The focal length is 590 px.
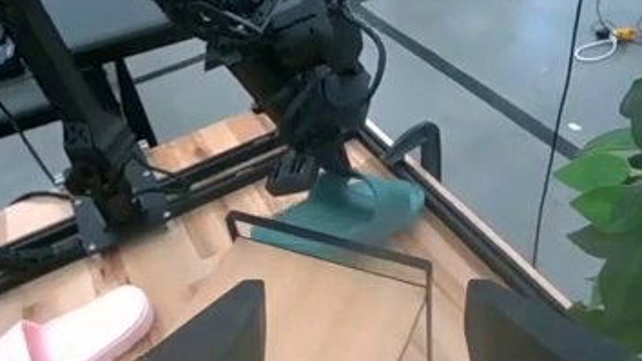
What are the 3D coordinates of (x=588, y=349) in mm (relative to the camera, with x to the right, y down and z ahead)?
(35, 22, 77)

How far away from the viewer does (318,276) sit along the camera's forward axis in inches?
21.26

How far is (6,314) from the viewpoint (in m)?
0.756

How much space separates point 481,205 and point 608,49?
1152 millimetres

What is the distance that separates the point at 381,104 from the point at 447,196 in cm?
188.0

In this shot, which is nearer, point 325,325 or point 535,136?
point 325,325

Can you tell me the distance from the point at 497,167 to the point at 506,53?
2.760ft

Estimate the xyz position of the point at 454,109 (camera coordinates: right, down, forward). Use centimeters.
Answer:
(56.7, -29.9, 251.7)

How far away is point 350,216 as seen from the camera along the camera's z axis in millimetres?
675

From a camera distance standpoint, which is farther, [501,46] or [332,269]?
[501,46]

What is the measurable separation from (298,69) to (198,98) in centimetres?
232.0

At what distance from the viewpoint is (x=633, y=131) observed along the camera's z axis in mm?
261

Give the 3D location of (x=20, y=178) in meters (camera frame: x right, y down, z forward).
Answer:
(-1.270, -0.007, 2.479)

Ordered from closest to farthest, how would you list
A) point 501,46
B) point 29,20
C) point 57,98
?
point 29,20 → point 57,98 → point 501,46

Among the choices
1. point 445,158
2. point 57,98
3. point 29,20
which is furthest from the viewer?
point 445,158

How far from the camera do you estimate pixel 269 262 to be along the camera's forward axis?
0.563 meters

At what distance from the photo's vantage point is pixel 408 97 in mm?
2643

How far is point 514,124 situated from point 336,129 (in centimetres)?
191.4

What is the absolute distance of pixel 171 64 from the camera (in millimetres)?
3108

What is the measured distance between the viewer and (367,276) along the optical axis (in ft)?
1.742

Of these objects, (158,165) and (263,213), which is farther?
(158,165)

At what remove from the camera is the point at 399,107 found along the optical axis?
2594 mm

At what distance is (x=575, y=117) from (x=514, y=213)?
591mm
